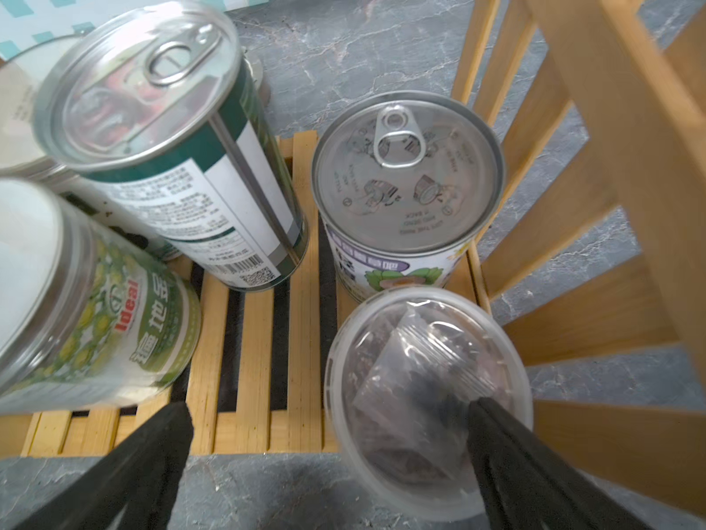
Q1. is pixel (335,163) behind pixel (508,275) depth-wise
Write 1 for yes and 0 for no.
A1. 0

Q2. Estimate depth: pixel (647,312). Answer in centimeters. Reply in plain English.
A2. It's about 8.3 centimetres away.

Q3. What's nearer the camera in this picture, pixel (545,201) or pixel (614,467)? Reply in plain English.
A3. Pixel (614,467) is closest.

